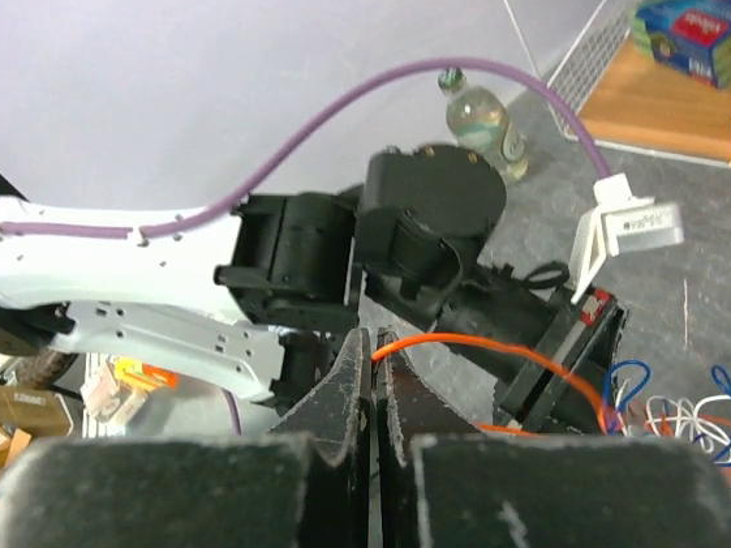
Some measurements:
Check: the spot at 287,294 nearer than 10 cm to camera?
nope
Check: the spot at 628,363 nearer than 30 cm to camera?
nope
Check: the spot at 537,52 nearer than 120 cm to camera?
yep
